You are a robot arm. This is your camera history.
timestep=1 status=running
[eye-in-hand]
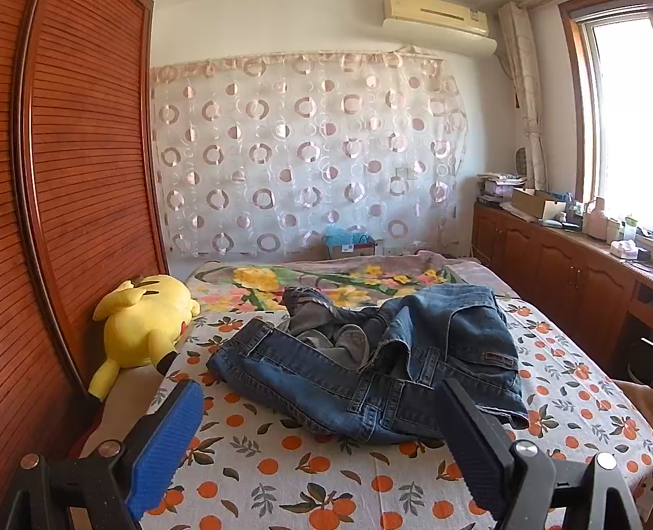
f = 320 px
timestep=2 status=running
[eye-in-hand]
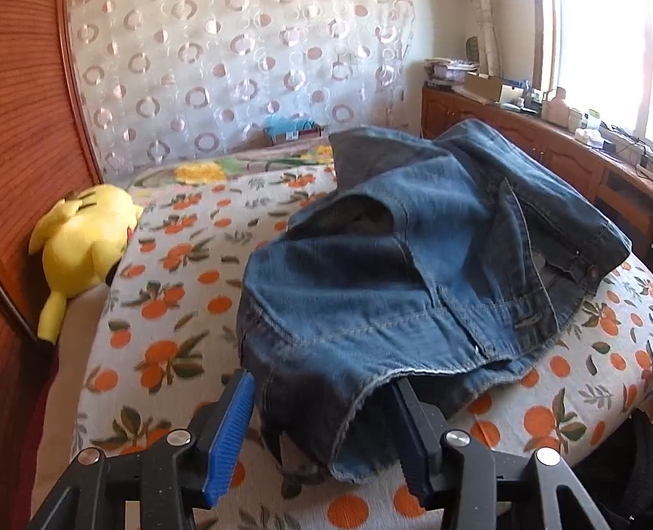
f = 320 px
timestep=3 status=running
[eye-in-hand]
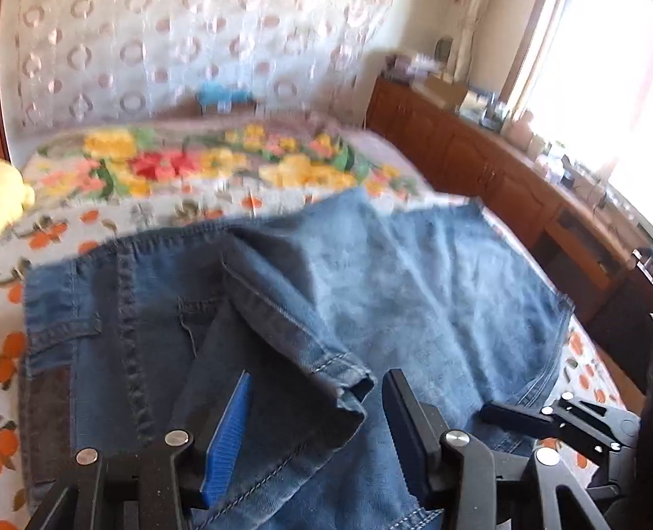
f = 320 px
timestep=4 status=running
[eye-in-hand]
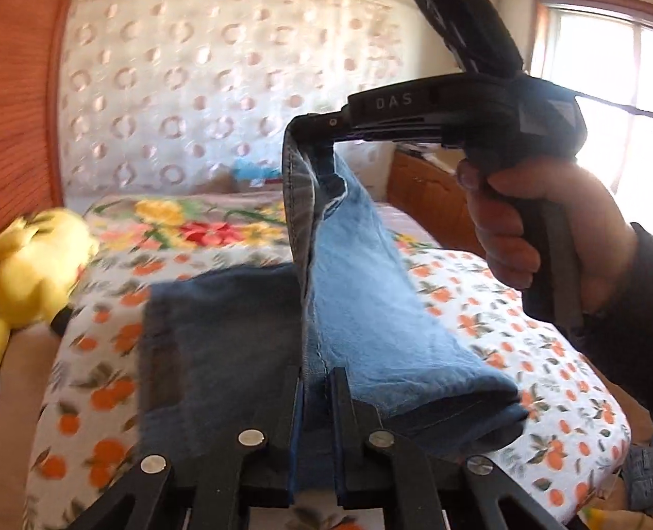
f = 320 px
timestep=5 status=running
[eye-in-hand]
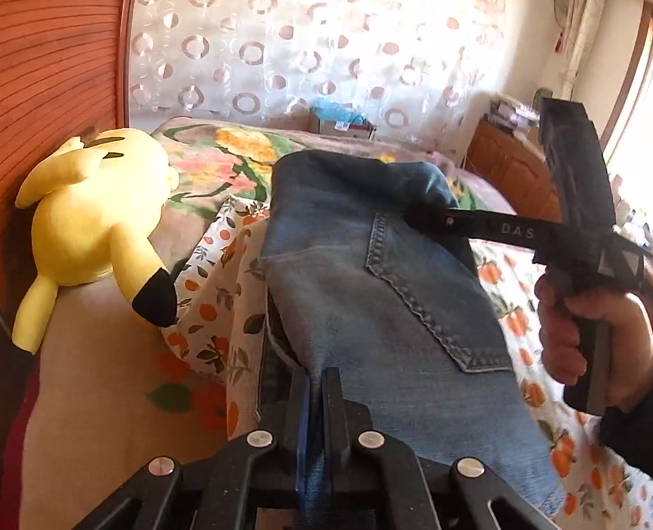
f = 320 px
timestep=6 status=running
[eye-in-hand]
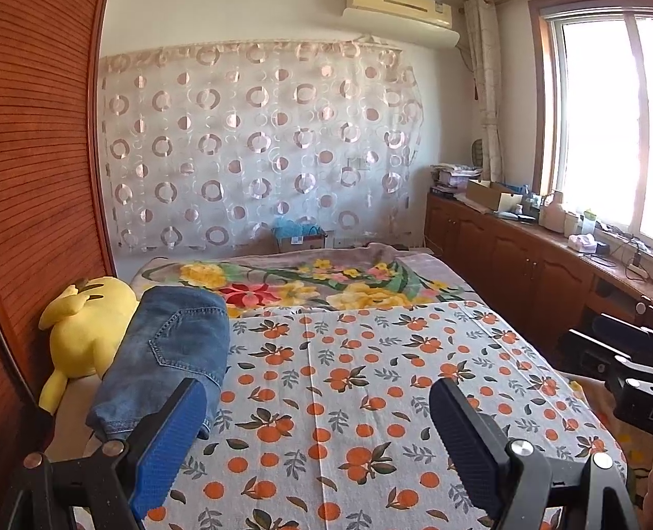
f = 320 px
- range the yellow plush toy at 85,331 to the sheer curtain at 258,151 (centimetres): 169.7
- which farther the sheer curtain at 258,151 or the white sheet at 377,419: sheer curtain
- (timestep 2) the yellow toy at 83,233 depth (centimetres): 51.1
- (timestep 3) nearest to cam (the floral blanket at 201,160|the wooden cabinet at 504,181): floral blanket
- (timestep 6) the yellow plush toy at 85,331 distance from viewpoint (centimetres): 57.7
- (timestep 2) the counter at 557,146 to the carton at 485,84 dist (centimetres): 64.8
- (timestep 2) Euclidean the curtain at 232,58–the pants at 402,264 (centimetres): 200.5
